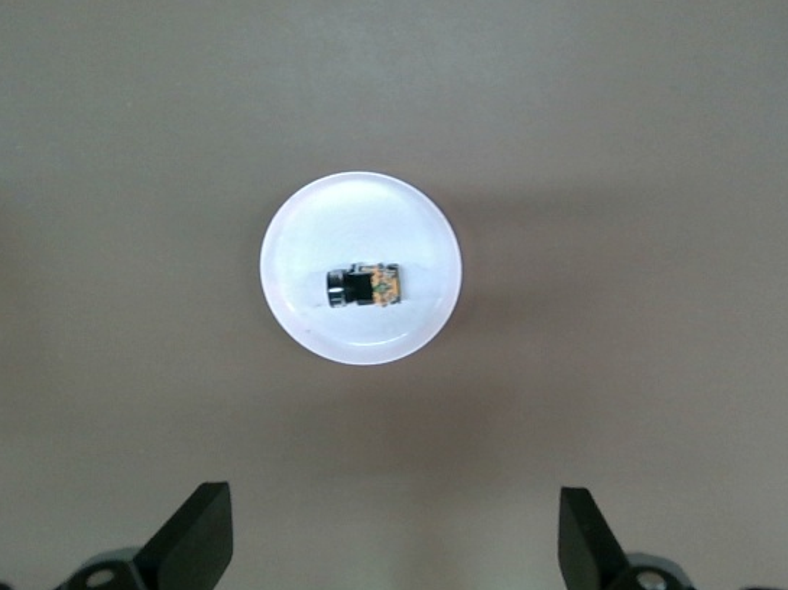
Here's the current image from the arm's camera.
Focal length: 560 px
**Question:** Could you work out how far sideways the hand needs to shift to line up with the orange switch seen at (365, 287) in mm? Roughly is fine. Use a full sentence.
**Answer:** The arm's lateral step to align the jaws with the orange switch seen at (365, 287) is 51 mm to the left.

**Question:** I need the distance from the fingertips to the pink plate seen at (405, 216). (in mm) Roughly is fine. Use a full sentence.
**Answer:** The straight-line distance between the gripper tips and the pink plate seen at (405, 216) is 377 mm.

**Question:** If we only count the gripper's forward direction, how far is the orange switch seen at (365, 287) from the fingertips in mm? Roughly is fine. Use a full sentence.
**Answer:** Along the gripper's pointing direction, the orange switch seen at (365, 287) lies ahead of the fingertips by 352 mm.

**Question:** How much should the hand move up or down, in its own frame, to line up with the orange switch seen at (365, 287) in mm? Roughly is fine. Use a full sentence.
**Answer:** Aligning the fingers with the orange switch seen at (365, 287), as seen in the wrist camera, takes a vertical move of 29 mm up.

